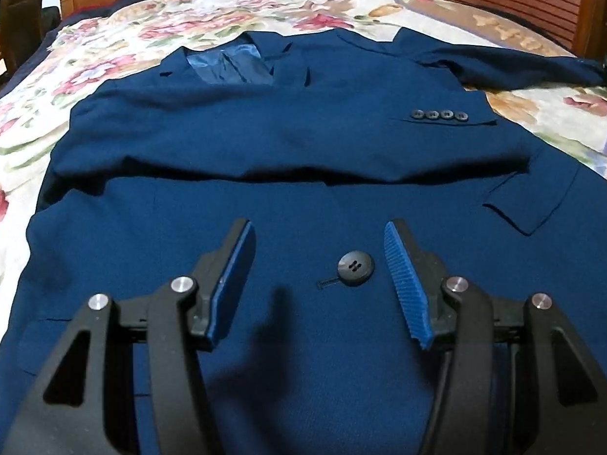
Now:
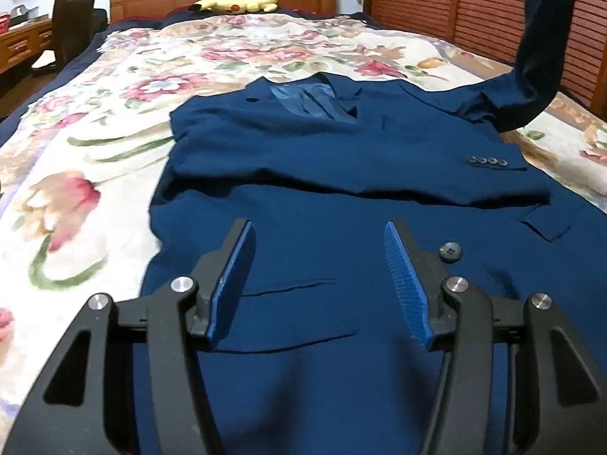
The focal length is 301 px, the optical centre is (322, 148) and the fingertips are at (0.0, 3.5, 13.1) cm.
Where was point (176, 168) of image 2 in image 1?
[55, 167]
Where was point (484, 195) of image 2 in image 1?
[428, 166]
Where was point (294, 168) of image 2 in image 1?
[177, 152]
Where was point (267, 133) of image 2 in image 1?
[162, 111]
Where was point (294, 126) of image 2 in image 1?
[193, 97]
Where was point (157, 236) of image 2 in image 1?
[29, 247]
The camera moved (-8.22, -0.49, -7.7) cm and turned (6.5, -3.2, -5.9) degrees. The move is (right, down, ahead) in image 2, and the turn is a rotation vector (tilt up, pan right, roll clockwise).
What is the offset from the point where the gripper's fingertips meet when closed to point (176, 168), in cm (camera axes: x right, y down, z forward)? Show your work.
In image 1: (55, 167)
Lens distortion: too large to triangulate
Depth ≈ 27.9 cm
Right of the camera ≈ -14.8 cm
Down from the camera ≈ 2.0 cm
From the fingertips = (right, down, depth) − fingertips = (-14.8, 2.0, 27.9) − (0.0, 3.5, 13.1) = (-14.8, -1.5, 14.8) cm
If I closed now, would that point be between the fingertips? no
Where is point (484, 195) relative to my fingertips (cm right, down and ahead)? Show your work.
In image 1: (428, 166)
Lens distortion: too large to triangulate
Depth ≈ 27.8 cm
Right of the camera ≈ 16.8 cm
Down from the camera ≈ 4.9 cm
From the fingertips = (right, down, depth) − fingertips = (16.8, 4.9, 27.8) − (0.0, 3.5, 13.1) = (16.8, 1.4, 14.7) cm
If I closed now, would that point be between the fingertips? no
